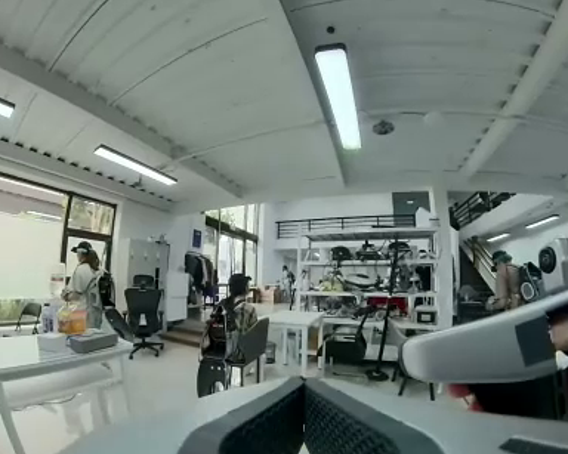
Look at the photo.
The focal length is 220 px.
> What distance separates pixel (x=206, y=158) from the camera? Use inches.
130.6 in
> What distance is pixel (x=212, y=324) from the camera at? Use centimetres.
185.1 cm
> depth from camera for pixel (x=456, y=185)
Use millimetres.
3058 mm
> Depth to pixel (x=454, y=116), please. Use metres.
1.983 m
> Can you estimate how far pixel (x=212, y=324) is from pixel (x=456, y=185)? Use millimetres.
3963 mm
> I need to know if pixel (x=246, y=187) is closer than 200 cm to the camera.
nope
